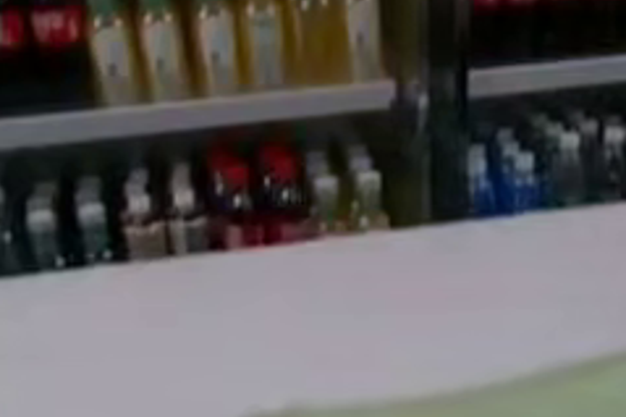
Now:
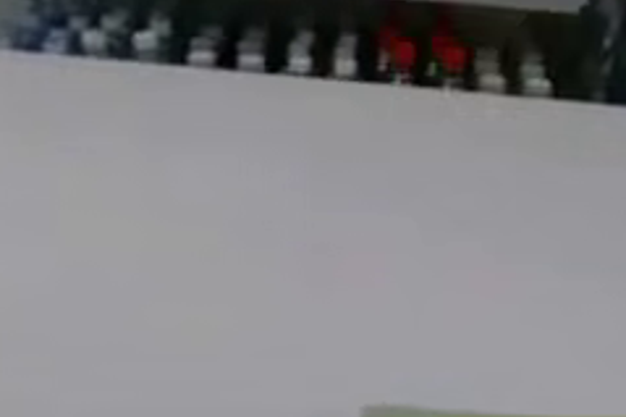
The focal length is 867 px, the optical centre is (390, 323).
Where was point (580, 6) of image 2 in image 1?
[389, 100]
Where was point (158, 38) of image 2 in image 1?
out of view
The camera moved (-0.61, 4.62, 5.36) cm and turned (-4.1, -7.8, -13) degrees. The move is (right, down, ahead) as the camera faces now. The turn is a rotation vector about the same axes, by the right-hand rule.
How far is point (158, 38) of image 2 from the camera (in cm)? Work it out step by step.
In image 1: out of view, so can't triangulate
Estimated depth ≈ 126.4 cm
